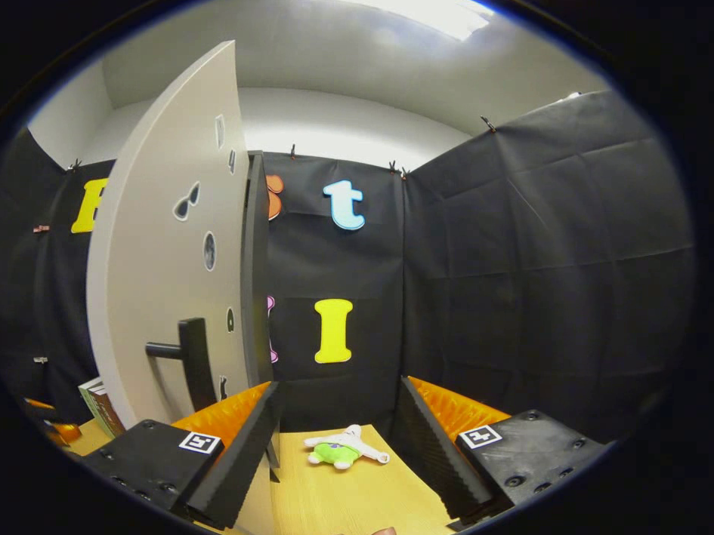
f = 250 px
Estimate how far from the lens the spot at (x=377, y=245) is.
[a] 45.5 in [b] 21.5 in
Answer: [a]
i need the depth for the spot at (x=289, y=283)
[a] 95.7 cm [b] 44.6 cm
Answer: [a]
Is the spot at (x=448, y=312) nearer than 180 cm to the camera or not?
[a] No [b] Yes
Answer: [b]
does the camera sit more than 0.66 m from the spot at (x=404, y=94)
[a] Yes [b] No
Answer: [a]
